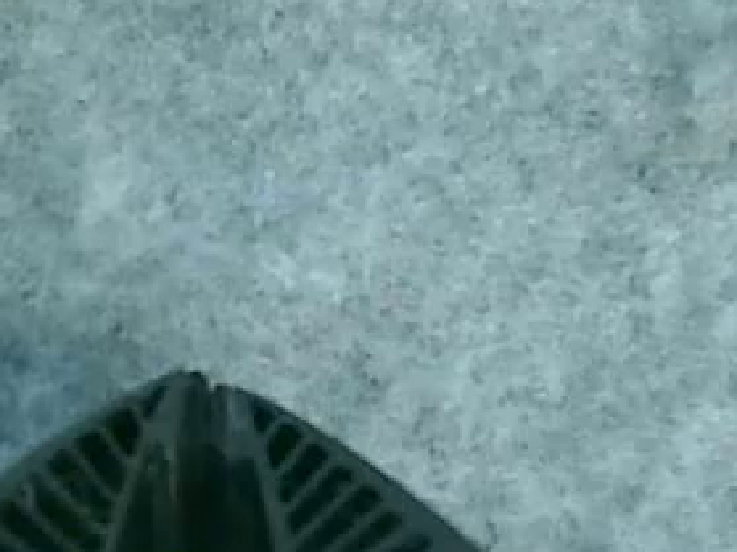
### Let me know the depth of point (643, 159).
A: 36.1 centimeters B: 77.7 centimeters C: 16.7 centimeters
C

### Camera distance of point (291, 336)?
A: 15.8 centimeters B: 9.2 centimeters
A

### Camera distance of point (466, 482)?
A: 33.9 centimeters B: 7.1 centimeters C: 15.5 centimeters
C

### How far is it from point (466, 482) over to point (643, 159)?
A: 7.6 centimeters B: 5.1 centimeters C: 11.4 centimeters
B

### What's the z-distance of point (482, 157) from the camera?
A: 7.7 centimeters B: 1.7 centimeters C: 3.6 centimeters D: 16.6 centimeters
D

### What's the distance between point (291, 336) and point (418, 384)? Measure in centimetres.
1.8 centimeters

